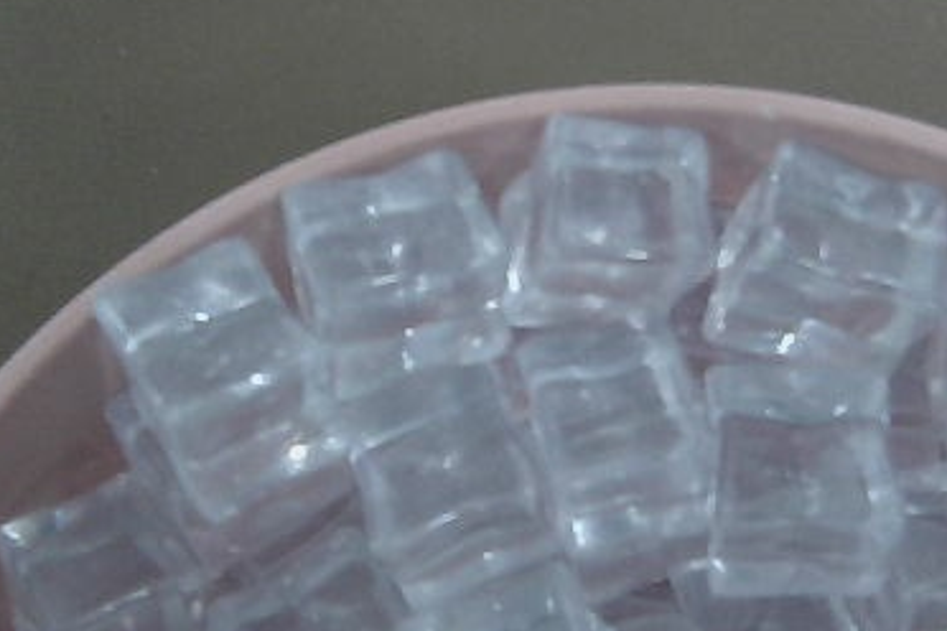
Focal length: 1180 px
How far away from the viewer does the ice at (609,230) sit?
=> Relative to the camera, the ice at (609,230) sits at a depth of 149 millimeters.
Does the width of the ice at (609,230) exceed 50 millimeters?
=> no
